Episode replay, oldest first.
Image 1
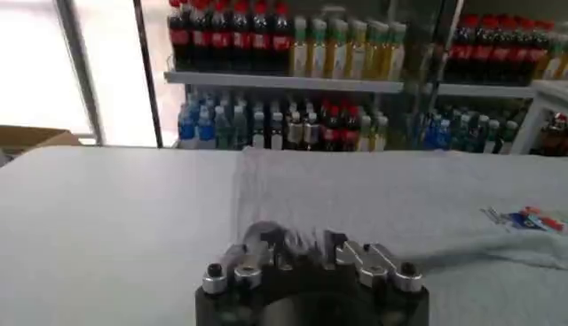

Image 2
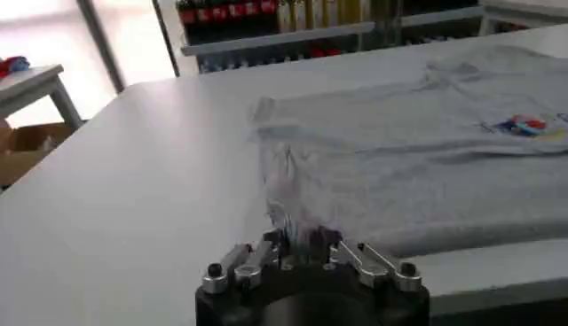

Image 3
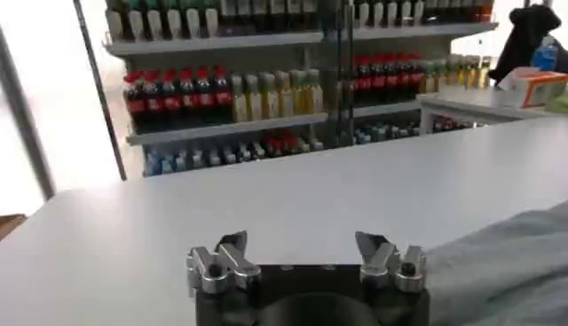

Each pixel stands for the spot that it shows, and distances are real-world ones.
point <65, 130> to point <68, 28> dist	56.8 centimeters
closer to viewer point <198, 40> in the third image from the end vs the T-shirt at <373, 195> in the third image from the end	The T-shirt at <373, 195> in the third image from the end
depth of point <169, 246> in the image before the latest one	24.6 centimeters
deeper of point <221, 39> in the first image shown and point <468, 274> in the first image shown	Point <221, 39> in the first image shown
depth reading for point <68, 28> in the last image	157.0 centimeters
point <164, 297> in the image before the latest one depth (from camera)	20.7 centimeters
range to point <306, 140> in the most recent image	154.1 centimeters
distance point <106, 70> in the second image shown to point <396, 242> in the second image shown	229.0 centimeters
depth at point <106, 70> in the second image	196.4 centimeters
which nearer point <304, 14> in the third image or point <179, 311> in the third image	Point <179, 311> in the third image
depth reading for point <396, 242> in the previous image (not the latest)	20.9 centimeters
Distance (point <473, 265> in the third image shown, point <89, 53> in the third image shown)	122.7 centimeters
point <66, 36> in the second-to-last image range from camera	187.1 centimeters
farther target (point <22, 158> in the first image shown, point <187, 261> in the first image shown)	Point <22, 158> in the first image shown
